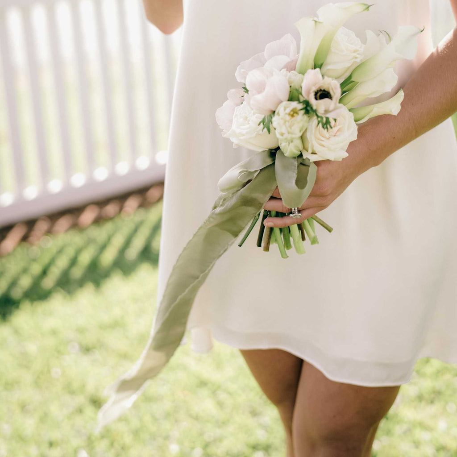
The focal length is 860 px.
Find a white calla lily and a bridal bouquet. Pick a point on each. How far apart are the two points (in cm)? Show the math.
White calla lily: at (322, 32), depth ≈ 106.6 cm
Bridal bouquet: at (307, 109), depth ≈ 105.9 cm
Difference in the image plane ≈ 9.8 cm
Depth difference = 106.6 - 105.9 = 0.7 cm
Total distance = √(difference in the image plane² + depth difference²) = √(9.8² + 0.7²) = 9.8 cm
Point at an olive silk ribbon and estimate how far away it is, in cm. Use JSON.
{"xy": [205, 259], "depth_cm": 126.9}
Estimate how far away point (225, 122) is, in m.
1.159
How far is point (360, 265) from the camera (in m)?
1.335
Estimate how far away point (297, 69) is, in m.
1.094
